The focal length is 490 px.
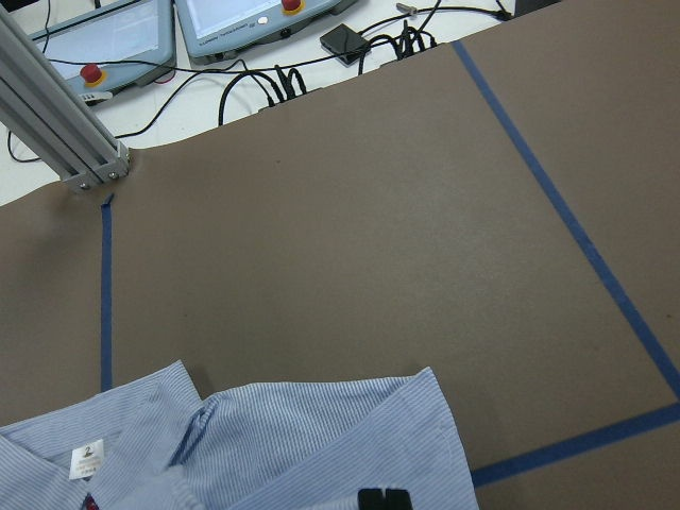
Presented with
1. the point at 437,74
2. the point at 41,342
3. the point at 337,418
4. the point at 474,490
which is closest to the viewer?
the point at 474,490

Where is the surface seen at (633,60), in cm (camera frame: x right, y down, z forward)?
(27.3, -18.0, 45.6)

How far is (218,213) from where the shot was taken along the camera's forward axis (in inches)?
18.54

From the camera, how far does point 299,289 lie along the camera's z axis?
408 mm

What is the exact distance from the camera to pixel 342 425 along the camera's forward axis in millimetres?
336

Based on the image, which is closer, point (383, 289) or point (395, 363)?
point (395, 363)

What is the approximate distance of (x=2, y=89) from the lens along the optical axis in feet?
1.353

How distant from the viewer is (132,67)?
75.8 cm

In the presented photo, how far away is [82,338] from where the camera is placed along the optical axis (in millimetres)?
431

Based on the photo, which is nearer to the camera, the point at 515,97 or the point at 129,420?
the point at 129,420

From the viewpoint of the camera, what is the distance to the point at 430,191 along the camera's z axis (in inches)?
16.94

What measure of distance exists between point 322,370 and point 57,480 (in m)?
0.215

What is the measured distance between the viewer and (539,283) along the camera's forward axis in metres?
0.367

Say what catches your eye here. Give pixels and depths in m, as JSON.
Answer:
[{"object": "shirt", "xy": [298, 445], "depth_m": 0.339}, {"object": "aluminium post", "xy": [64, 138], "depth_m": 0.465}]

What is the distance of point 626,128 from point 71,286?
0.519 meters

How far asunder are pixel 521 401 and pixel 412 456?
0.082 meters

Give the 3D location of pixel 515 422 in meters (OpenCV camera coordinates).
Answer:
(0.115, 0.111, 0.324)

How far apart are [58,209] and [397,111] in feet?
1.210
